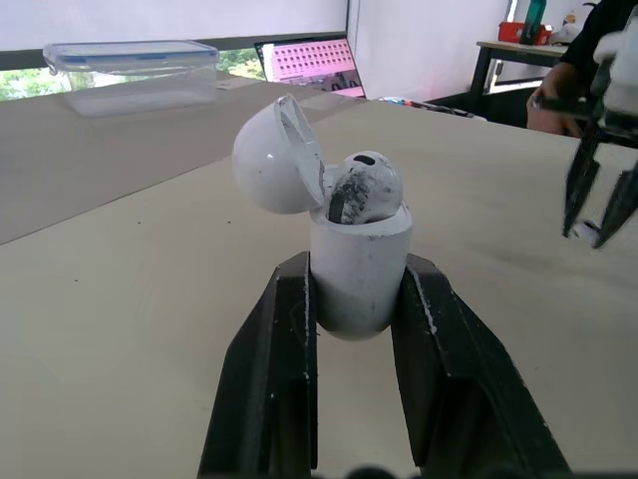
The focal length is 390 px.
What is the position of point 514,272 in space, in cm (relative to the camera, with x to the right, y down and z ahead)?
(12.1, 2.1, 24.2)

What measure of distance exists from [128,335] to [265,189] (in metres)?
0.150

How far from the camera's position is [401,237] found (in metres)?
0.073

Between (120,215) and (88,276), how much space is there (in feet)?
0.242

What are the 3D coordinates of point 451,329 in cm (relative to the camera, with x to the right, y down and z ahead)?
(2.2, 1.5, 6.6)

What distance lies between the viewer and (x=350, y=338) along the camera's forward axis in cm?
8.4

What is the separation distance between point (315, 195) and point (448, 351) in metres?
0.034

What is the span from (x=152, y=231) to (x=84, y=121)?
293 millimetres

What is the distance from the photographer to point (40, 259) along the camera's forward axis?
22.9cm

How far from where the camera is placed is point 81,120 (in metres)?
0.466

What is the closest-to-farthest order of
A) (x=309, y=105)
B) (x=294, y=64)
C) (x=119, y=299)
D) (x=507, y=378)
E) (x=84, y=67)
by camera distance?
(x=507, y=378) → (x=119, y=299) → (x=84, y=67) → (x=309, y=105) → (x=294, y=64)

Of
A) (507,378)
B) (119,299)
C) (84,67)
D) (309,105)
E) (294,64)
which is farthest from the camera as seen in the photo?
(294,64)

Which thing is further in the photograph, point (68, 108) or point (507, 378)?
point (68, 108)

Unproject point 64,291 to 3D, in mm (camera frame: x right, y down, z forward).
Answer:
(-136, 28, 206)

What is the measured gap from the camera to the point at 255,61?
1.076 m

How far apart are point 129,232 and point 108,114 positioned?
30.1 centimetres

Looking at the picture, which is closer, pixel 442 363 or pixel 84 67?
pixel 442 363

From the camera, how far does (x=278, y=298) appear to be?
7.1 cm

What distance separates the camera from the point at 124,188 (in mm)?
316

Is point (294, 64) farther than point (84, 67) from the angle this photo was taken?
Yes

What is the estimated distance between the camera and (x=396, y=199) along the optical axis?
7.4 cm

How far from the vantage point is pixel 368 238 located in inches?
2.76

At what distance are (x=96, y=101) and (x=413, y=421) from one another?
531mm
